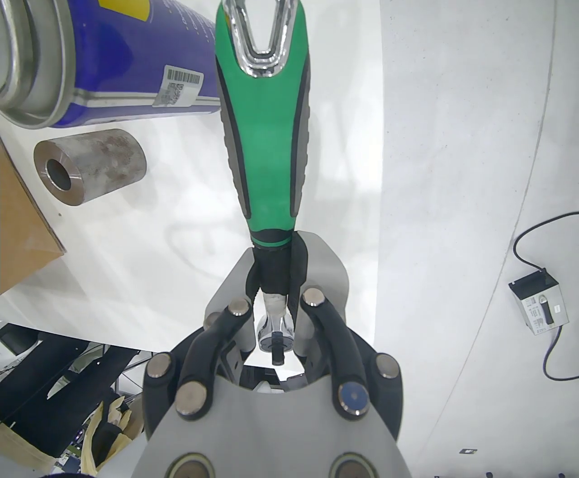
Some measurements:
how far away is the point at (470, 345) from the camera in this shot 90.6 centimetres.
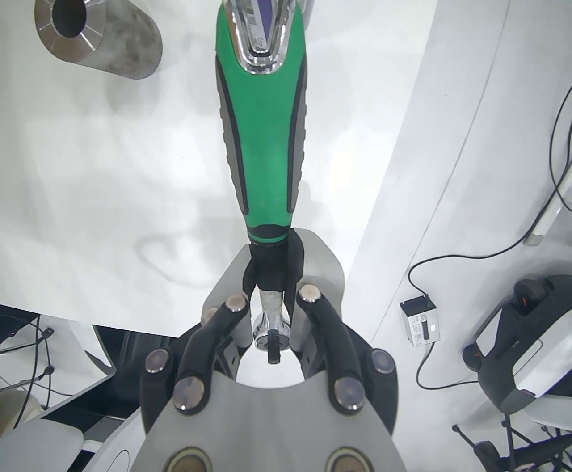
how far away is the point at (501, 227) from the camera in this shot 79.3 centimetres.
